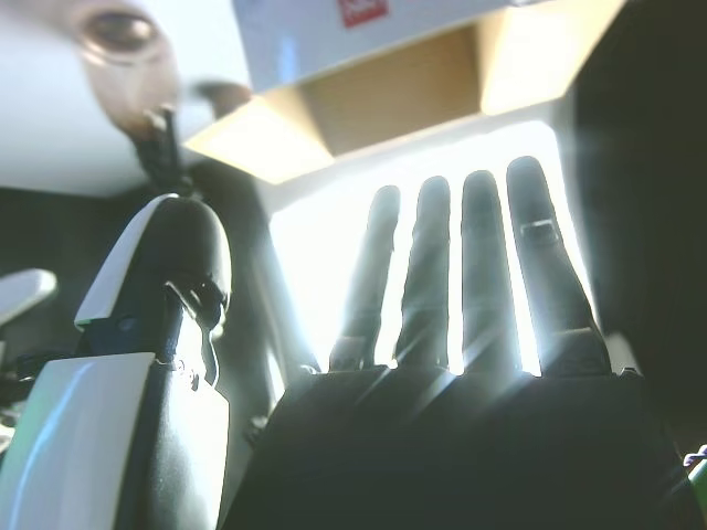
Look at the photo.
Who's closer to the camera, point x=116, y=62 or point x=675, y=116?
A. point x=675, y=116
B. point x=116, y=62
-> B
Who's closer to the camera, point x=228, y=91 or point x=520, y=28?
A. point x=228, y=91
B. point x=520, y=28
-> B
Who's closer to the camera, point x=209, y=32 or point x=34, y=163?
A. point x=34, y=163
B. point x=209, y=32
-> B
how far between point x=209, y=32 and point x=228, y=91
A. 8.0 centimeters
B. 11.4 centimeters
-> B
